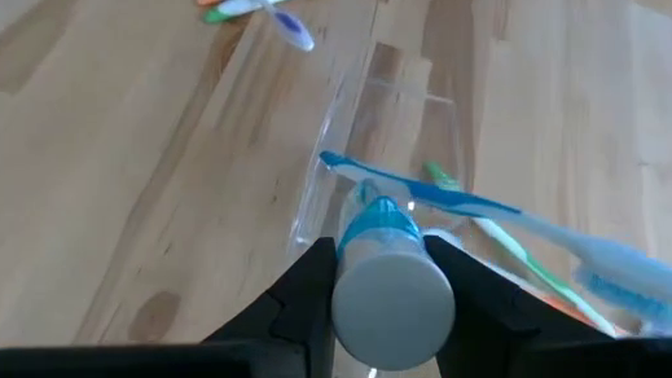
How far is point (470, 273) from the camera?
0.08 m

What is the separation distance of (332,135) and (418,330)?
0.20m

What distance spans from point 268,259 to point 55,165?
0.12 metres

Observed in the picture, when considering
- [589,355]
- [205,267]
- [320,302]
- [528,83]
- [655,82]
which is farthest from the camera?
[655,82]

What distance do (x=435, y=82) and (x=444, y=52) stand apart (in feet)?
0.10

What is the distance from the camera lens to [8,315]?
193mm

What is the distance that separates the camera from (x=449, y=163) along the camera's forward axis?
0.28 meters

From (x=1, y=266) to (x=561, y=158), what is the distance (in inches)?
13.64

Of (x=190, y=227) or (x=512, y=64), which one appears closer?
(x=190, y=227)

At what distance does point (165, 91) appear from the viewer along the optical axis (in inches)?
10.01

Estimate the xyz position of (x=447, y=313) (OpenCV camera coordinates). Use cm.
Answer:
(2.0, 2.2, 7.5)

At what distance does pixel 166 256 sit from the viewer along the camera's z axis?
21.8cm

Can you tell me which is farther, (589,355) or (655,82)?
(655,82)

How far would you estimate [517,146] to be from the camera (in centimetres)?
29.8

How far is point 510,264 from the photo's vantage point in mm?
255

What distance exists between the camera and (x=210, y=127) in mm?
251

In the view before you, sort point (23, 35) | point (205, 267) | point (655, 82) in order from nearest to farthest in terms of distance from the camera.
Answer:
point (205, 267), point (23, 35), point (655, 82)

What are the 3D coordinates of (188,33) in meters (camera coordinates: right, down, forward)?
(-0.098, -0.103, 0.274)

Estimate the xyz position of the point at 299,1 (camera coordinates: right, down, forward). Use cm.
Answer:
(-2.7, -13.8, 30.4)

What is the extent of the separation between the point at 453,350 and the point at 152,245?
0.18 metres

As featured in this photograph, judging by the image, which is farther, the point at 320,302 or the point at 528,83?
the point at 528,83

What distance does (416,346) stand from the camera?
0.07 m

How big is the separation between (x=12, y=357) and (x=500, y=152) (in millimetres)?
298
